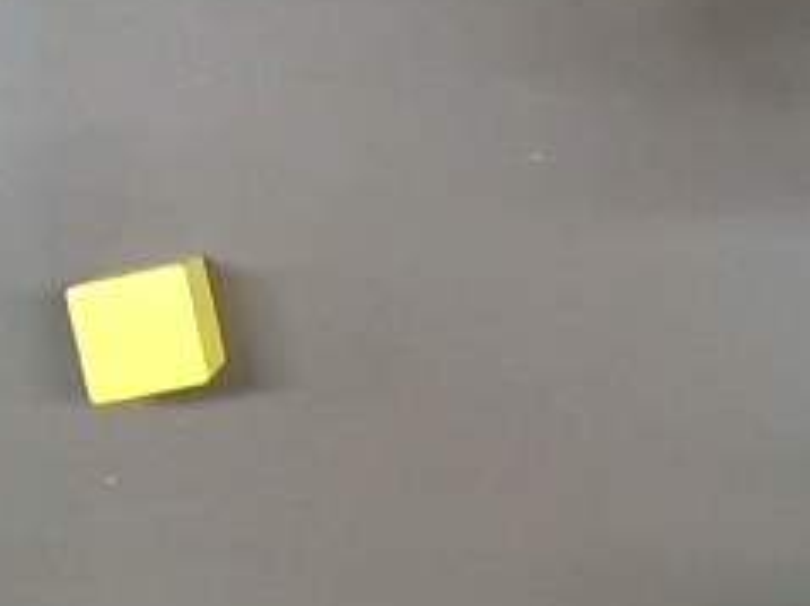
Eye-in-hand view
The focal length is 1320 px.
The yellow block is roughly 0.056 meters across.
